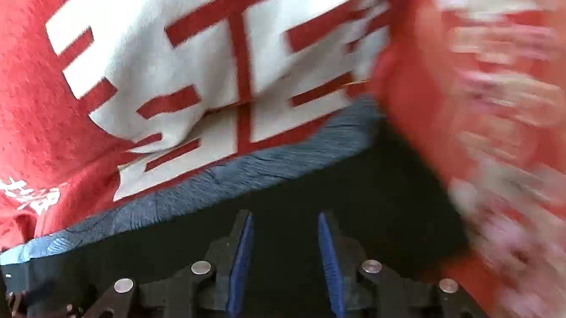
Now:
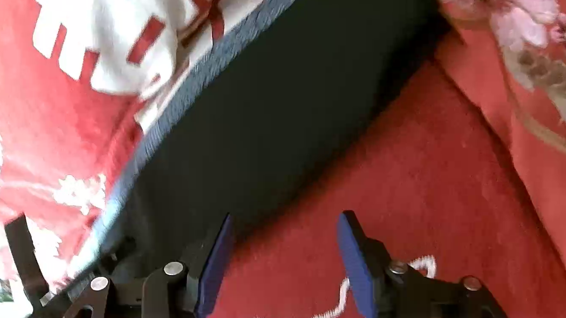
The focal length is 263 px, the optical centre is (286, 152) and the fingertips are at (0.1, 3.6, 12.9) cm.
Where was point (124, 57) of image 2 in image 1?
[138, 106]
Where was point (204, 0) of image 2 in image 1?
[249, 94]
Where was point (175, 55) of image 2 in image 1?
[190, 129]
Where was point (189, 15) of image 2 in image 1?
[226, 100]
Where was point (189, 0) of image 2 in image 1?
[234, 86]
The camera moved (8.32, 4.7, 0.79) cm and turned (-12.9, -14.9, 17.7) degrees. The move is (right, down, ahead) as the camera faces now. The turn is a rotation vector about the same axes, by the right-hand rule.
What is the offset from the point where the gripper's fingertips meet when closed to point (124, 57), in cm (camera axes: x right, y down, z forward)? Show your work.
Same point in image 1: (138, 106)
Lens distortion: too large to triangulate
Estimated depth ≈ 24.5 cm
Right of the camera ≈ -18.5 cm
Down from the camera ≈ -10.9 cm
Offset = (right, down, depth) - fingertips = (-18.5, -10.9, 24.5) - (0.1, 3.6, 12.9) = (-18.6, -14.5, 11.6) cm
Between the fingers? no
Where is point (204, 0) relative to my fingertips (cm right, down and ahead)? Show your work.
Same point in image 1: (249, 94)
Lens distortion: too large to triangulate
Estimated depth ≈ 21.8 cm
Right of the camera ≈ -8.1 cm
Down from the camera ≈ -14.9 cm
Offset = (right, down, depth) - fingertips = (-8.1, -14.9, 21.8) - (0.1, 3.6, 12.9) = (-8.2, -18.5, 8.9) cm
Between the fingers? no
